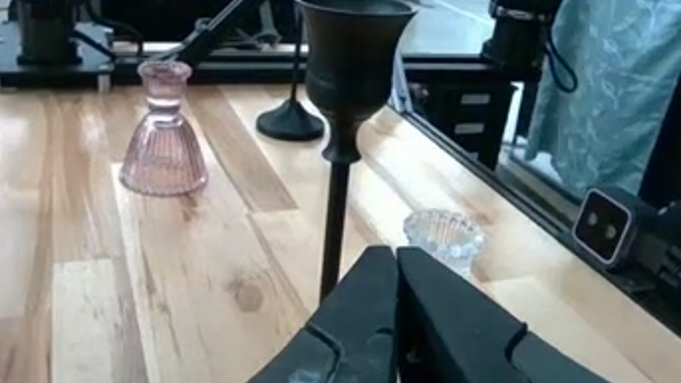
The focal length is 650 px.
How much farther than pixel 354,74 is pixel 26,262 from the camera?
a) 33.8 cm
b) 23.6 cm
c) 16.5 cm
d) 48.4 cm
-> b)
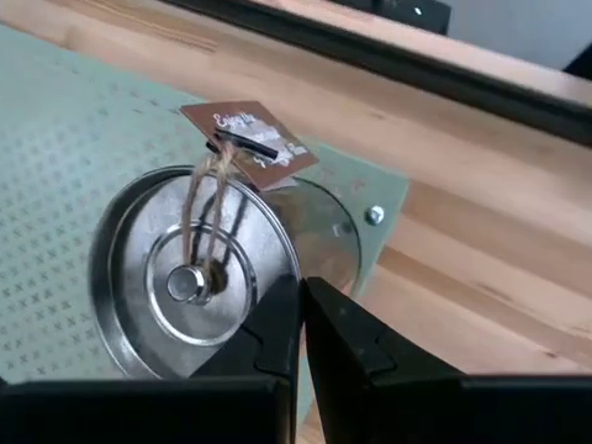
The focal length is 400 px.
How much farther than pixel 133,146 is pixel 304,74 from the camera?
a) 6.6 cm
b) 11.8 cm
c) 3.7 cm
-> b)
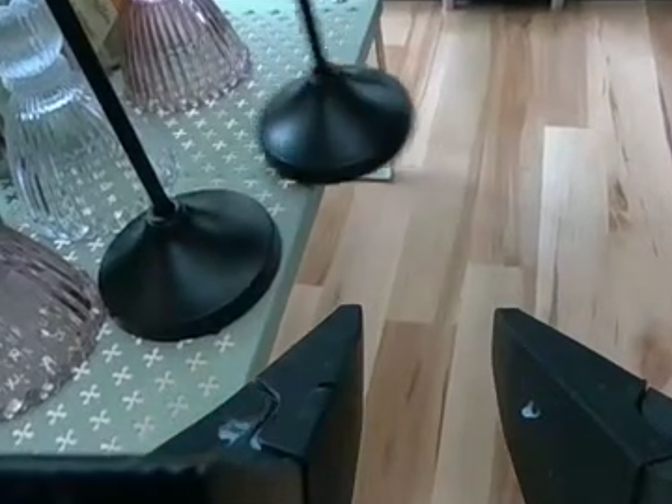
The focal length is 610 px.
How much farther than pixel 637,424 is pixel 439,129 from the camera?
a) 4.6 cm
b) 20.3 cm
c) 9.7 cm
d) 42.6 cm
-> d)
